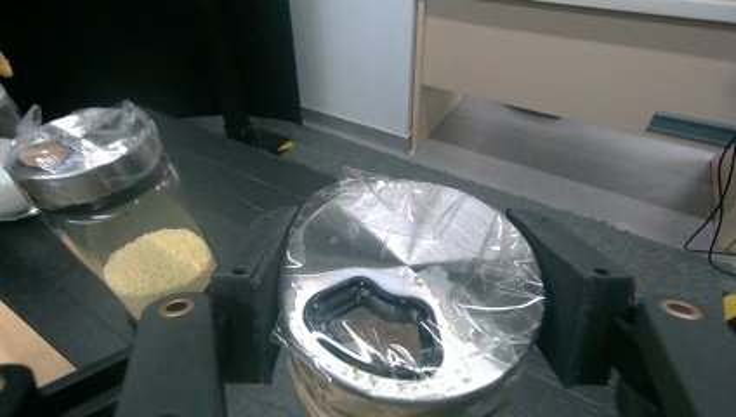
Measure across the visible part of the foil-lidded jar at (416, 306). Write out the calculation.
True span: about 5.3 cm
Edges: (280, 283), (538, 327)
Apparent span = sqrt((538 - 280)^2 + (327 - 283)^2) = 262 px
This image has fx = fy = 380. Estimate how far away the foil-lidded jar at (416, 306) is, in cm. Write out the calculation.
Depth = focal length * true span / apparent span = 380 * 5.3 / 262 = 7.7 cm
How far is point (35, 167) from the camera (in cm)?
15.3
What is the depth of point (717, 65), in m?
1.022
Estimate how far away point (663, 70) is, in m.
1.093
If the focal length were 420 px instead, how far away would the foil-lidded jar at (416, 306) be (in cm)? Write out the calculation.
Depth = focal length * true span / apparent span = 420 * 5.3 / 262 = 8.5 cm
